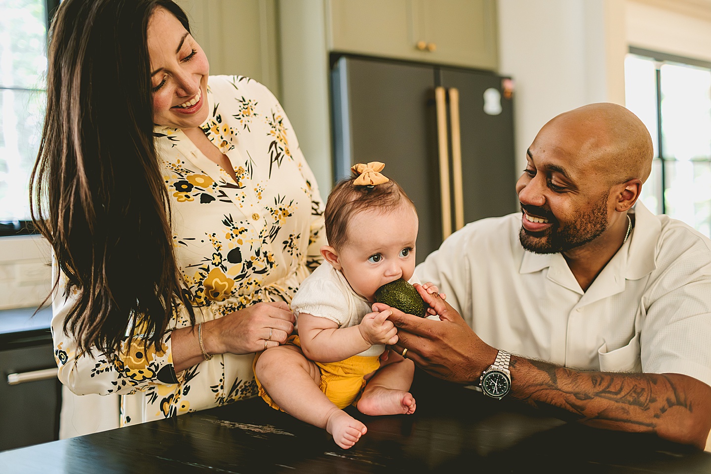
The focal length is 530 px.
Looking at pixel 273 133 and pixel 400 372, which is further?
pixel 273 133

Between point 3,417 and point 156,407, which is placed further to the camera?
point 3,417

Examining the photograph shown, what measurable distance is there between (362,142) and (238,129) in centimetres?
150

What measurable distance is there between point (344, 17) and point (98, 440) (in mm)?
2440

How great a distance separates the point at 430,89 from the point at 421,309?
7.30ft

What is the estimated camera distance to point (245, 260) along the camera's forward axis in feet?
4.13

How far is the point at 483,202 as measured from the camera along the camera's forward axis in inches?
131

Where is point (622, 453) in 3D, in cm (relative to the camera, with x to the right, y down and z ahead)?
(42, 34, 84)

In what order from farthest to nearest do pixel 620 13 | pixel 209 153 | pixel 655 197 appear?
pixel 655 197 > pixel 620 13 > pixel 209 153

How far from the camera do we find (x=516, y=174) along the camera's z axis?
11.5 ft

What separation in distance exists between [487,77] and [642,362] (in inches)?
95.9

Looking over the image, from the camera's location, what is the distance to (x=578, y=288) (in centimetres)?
143

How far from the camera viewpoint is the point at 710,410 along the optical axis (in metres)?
1.08

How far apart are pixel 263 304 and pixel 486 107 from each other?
2.57m

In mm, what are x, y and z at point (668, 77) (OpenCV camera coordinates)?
(2660, -1358, 4520)

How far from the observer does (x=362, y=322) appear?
103 cm

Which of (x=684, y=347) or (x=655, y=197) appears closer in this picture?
(x=684, y=347)

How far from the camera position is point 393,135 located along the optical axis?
9.64 feet

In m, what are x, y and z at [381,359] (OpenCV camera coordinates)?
(0.06, 0.28, 1.19)

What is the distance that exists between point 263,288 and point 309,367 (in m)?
0.31

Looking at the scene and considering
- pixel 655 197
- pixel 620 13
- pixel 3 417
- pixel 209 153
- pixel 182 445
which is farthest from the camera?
pixel 655 197

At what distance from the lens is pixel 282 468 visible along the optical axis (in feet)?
2.62

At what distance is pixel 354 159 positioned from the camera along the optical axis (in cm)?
278
